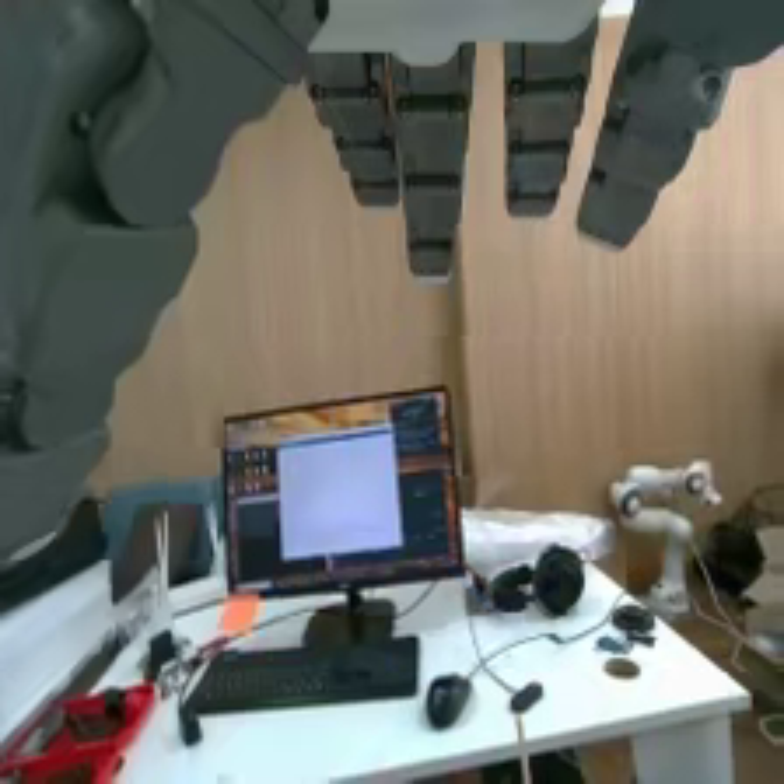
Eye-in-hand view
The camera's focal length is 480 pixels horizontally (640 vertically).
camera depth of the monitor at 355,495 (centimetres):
107.3
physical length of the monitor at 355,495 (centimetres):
52.3
